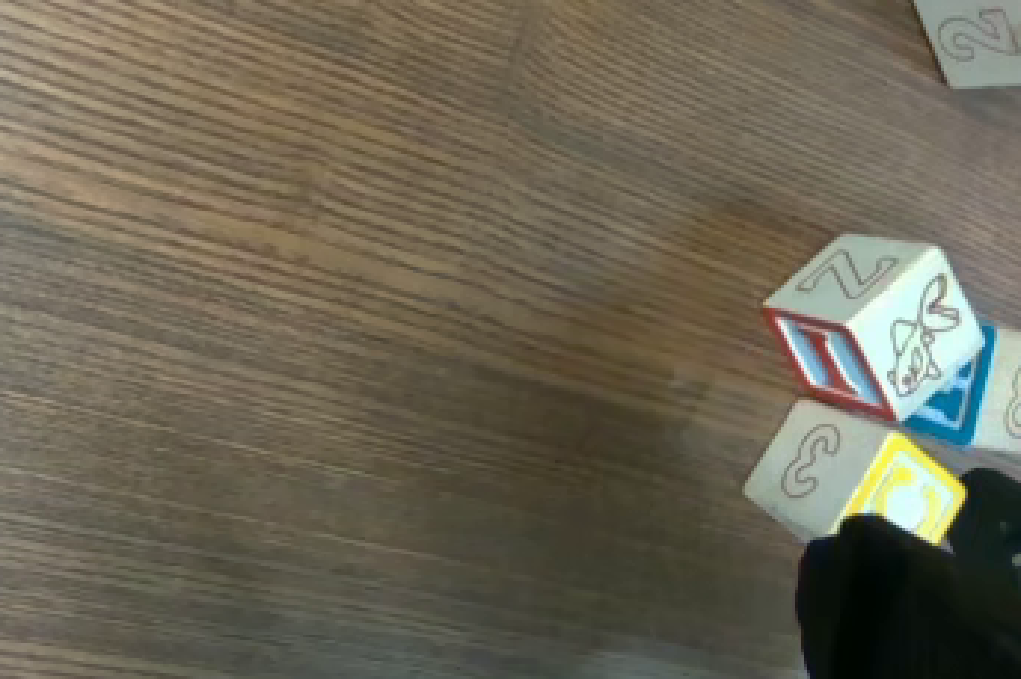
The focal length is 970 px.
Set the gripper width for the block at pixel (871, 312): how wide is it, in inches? Around 1.6 inches across.
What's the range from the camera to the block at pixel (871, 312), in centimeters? The depth is 21.1 centimeters.
